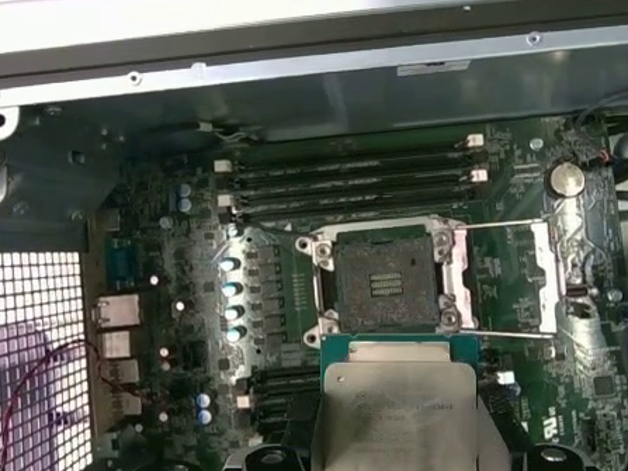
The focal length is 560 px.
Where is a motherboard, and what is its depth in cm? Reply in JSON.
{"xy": [256, 250], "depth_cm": 33.3}
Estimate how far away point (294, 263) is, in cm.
33.3
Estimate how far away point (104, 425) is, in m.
0.302
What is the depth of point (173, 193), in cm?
33.8
